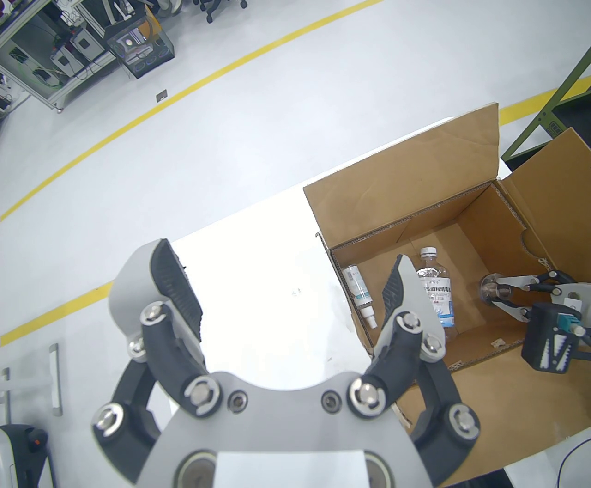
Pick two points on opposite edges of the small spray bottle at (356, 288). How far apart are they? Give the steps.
Actual size ≈ 13.9 cm
Edges: (347, 266), (375, 328)
Apparent size = √((375 − 347)² + (328 − 266)²) = 68 px
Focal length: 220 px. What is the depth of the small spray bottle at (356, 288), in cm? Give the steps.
Distance = focal length × actual size ÷ apparent size = 220 × 13.9 ÷ 68 = 45.0 cm
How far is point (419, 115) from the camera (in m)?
1.257
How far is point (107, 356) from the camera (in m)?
1.349
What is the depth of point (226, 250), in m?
0.619
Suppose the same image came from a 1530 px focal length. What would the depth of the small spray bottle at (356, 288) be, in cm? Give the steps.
Distance = focal length × actual size ÷ apparent size = 1530 × 13.9 ÷ 68 = 312.8 cm
